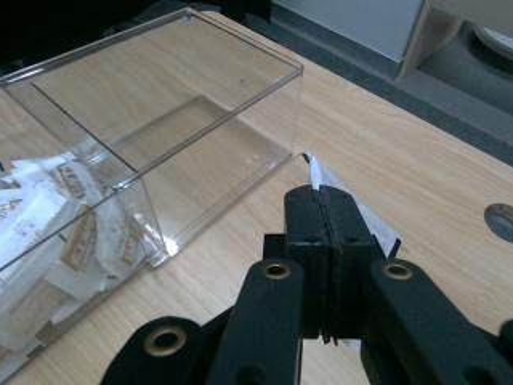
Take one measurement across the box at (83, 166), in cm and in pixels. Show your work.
True size ≈ 18.7 cm
Edges: (15, 72), (156, 265)
Apparent size = √((156 - 15)² + (265 - 72)²) = 239 px
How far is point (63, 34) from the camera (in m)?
1.403
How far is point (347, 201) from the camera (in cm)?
10.3
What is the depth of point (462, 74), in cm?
162.7
